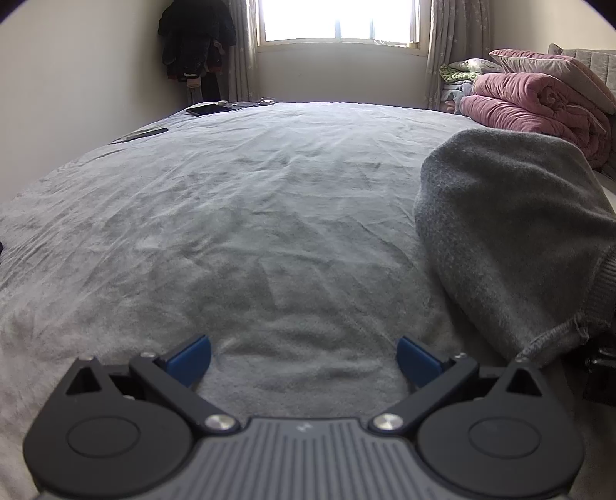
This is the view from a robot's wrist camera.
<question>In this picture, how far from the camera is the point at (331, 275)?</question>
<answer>17.9 centimeters</answer>
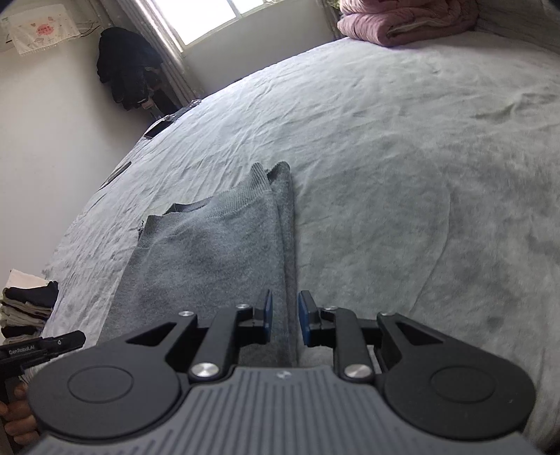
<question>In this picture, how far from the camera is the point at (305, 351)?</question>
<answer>16.0 centimeters</answer>
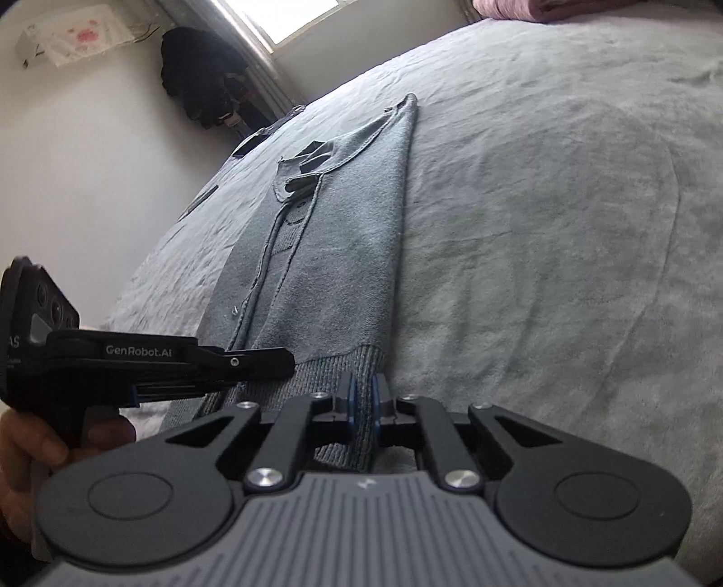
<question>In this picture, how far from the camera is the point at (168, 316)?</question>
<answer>44.8 centimeters</answer>
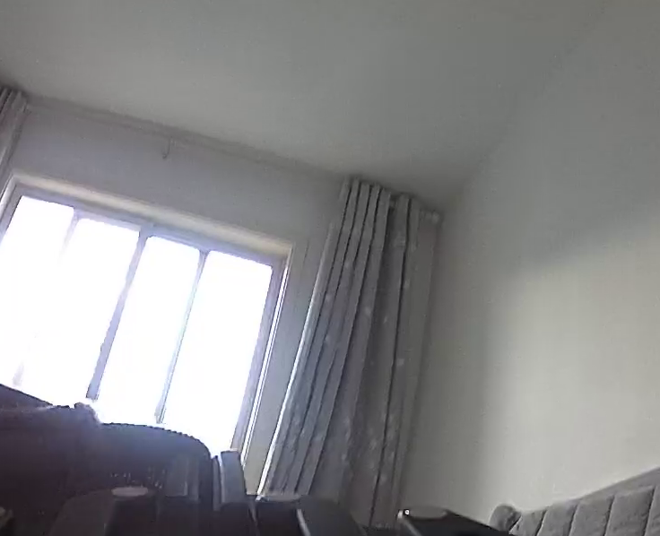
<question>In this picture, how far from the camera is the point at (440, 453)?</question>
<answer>250.1 centimeters</answer>
